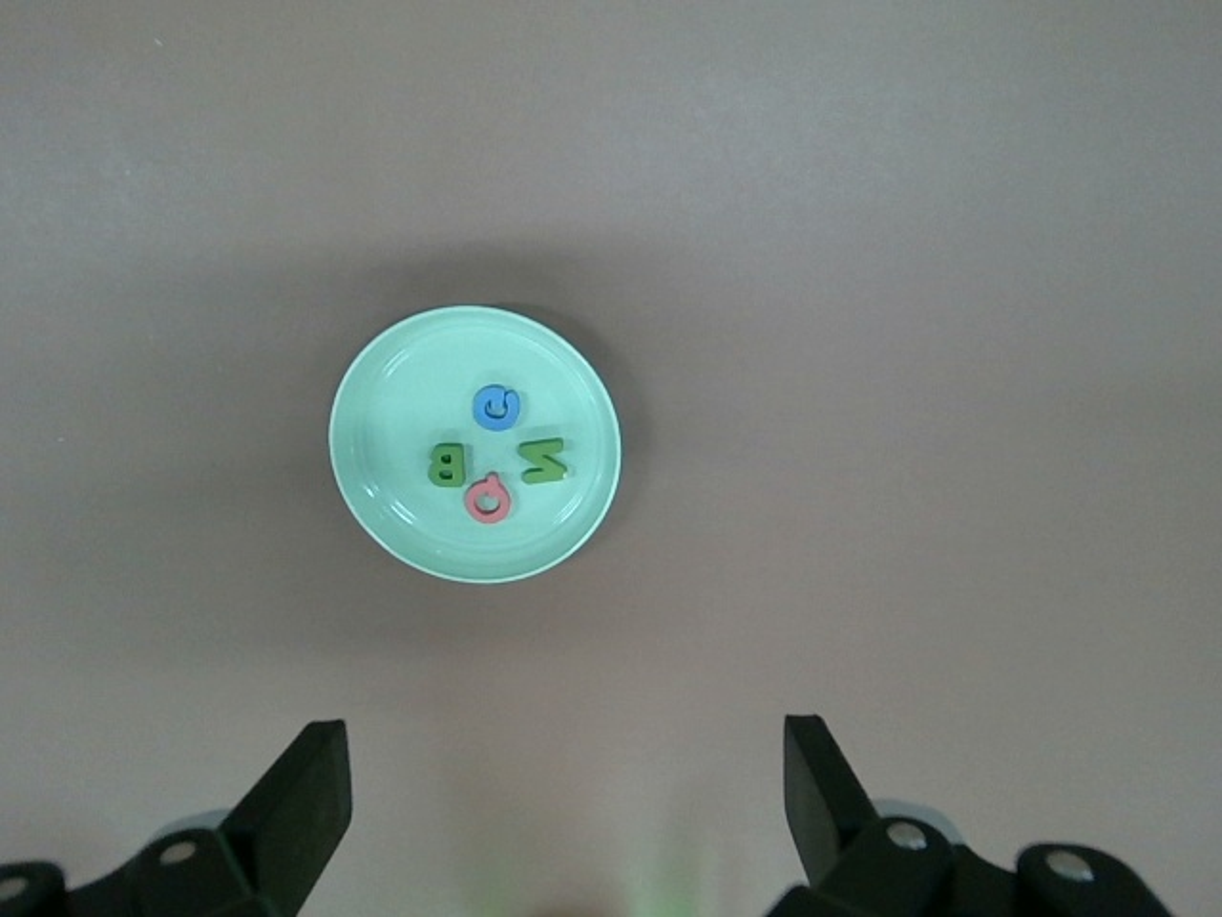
[INFO] width of the mint green plate in scene: 19.6 centimeters.
[INFO] distance camera to the mint green plate: 52.1 centimeters.
